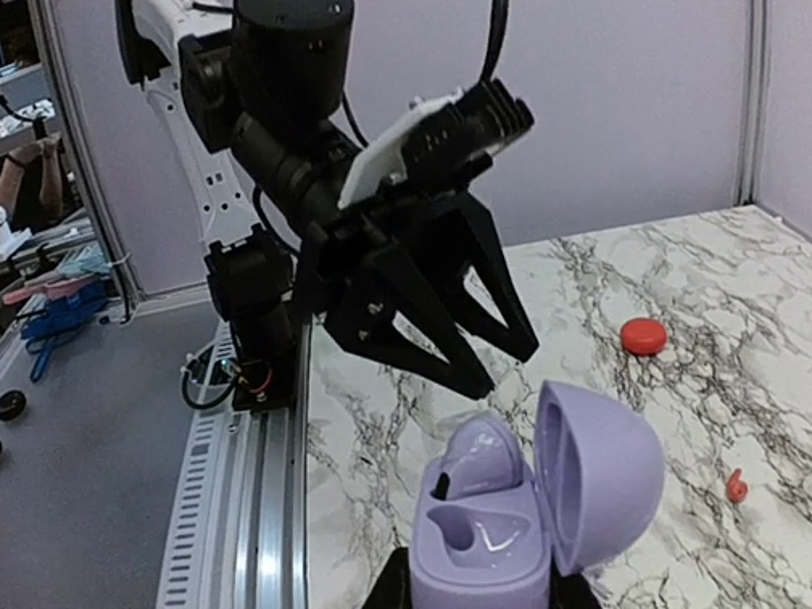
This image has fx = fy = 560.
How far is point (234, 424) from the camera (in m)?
0.505
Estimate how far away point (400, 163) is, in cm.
23.6
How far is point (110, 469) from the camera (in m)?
0.456
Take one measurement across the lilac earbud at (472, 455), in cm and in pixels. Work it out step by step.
Physical span ≈ 1.4 cm
Opposite edges: (442, 461), (518, 447)
Apparent span = √((518 − 442)² + (461 − 447)²) = 77 px
